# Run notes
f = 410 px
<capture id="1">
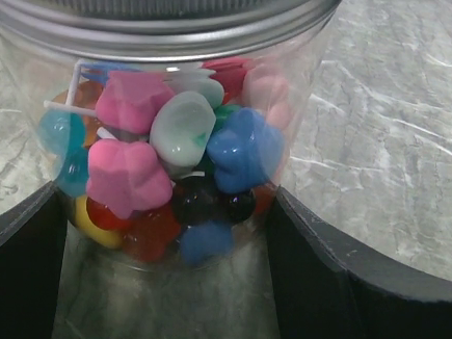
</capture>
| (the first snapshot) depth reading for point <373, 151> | 178 millimetres |
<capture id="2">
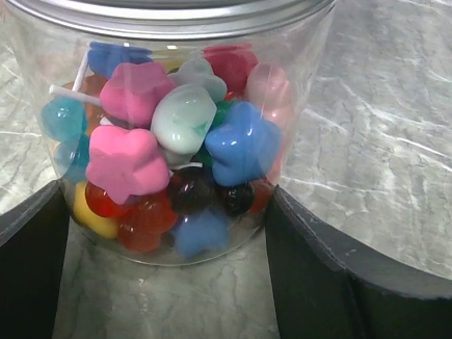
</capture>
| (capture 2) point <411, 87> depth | 208 millimetres |
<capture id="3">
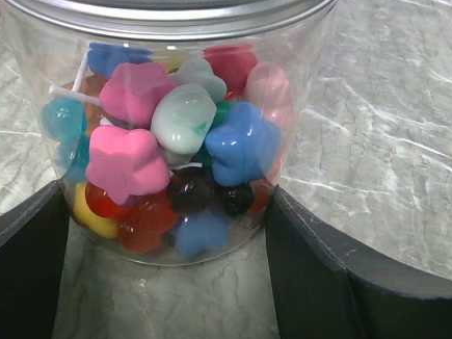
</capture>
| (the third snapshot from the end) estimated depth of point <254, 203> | 125 millimetres |
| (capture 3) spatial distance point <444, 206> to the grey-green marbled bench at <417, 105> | 57 millimetres |
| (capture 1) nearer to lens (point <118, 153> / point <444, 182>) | point <118, 153> |
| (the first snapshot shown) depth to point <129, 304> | 131 millimetres |
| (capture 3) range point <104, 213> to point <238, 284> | 52 millimetres |
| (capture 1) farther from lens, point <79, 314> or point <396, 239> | point <396, 239> |
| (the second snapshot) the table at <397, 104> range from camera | 200 millimetres |
